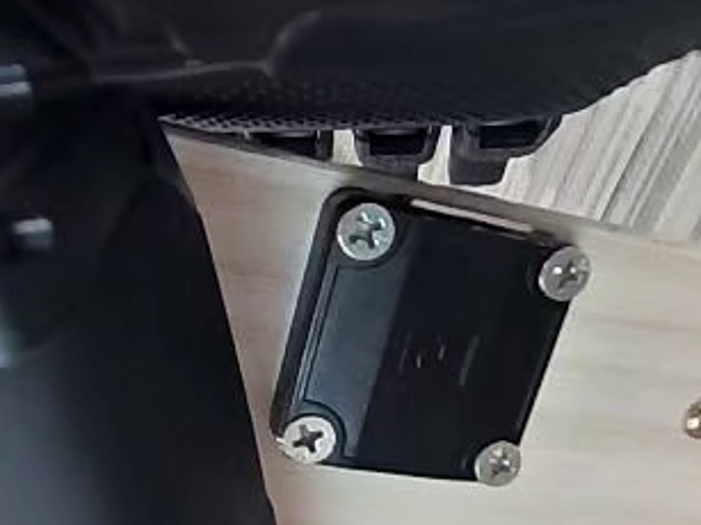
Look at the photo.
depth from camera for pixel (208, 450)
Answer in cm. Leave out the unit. 6.6
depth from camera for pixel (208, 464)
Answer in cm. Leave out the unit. 6.5
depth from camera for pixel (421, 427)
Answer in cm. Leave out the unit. 11.1
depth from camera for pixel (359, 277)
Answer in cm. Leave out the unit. 10.2
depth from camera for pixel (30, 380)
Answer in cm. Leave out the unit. 5.1
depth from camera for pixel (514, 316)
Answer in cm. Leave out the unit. 10.8
